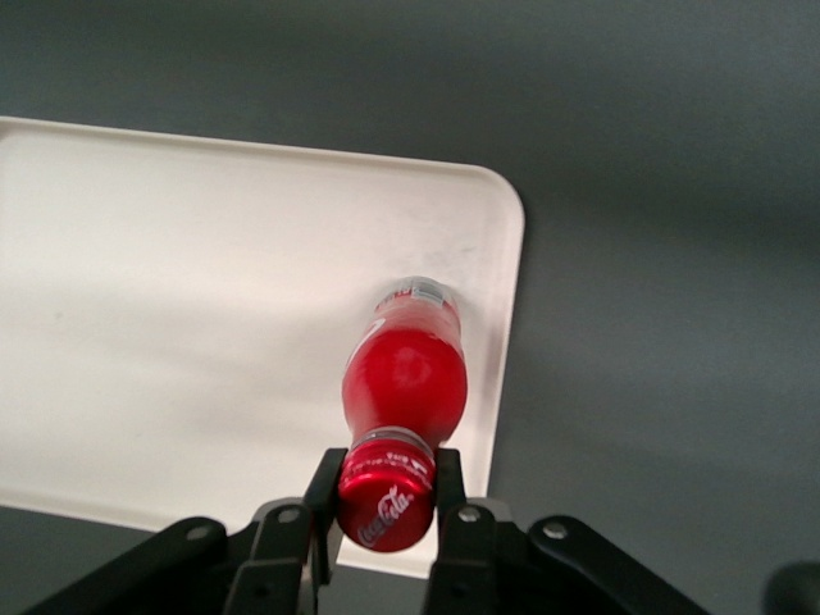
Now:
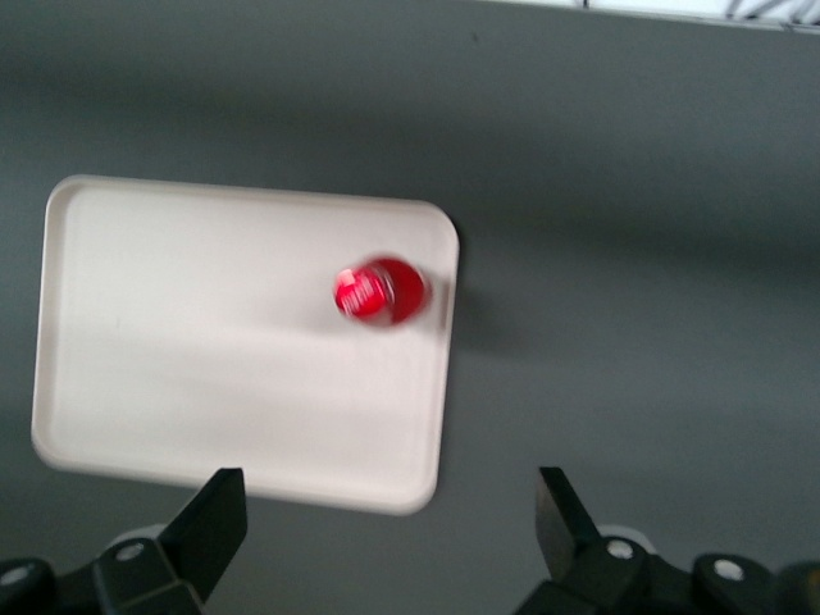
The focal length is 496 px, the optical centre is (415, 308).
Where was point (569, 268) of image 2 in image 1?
[672, 261]
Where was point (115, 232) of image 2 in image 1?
[57, 193]
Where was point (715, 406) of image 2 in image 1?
out of view
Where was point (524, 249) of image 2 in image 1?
[612, 233]
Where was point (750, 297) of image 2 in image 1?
out of view
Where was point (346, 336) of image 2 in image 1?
hidden
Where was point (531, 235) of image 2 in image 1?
[622, 214]
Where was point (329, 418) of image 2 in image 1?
hidden
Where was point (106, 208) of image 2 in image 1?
[44, 159]
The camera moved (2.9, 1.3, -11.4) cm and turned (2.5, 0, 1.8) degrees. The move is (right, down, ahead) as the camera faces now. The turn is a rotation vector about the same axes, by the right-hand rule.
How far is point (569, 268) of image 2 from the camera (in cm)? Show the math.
In image 1: (672, 261)
Lens distortion: small
With the camera's turn undone = (672, 261) rotated by (-2.5, 0, -1.8) degrees = (670, 275)
Shift in x = 670 − 569 = 101 px
Pixels from centre = 670 − 415 = 255 px
Depth = (focal length × move right − pixels from centre × move ahead) / shift = (496 × 2.9 − 255 × (-11.4)) / 101 = (1438.4 − (-2907)) / 101 = 4345.4 / 101 = 43.0 cm
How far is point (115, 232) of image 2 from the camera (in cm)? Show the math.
In image 1: (57, 193)
Lens distortion: small
With the camera's turn undone = (57, 193) rotated by (-2.5, 0, -1.8) degrees = (57, 227)
Shift in x = 57 − 115 = -58 px
Pixels from centre = 57 − 415 = -358 px
Depth = (focal length × move right − pixels from centre × move ahead) / shift = (496 × 2.9 − (-358) × (-11.4)) / (-58) = (1438.4 − 4081.2) / (-58) = -2642.8 / (-58) = 45.6 cm
